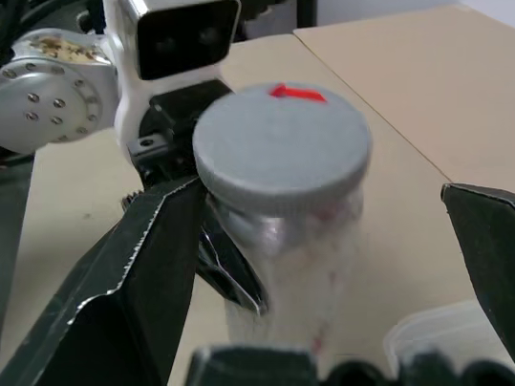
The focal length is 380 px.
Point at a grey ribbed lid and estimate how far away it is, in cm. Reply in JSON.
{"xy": [274, 156], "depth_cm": 9.1}
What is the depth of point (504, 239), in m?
0.07
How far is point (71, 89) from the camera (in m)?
0.20
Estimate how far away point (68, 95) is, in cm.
20.0
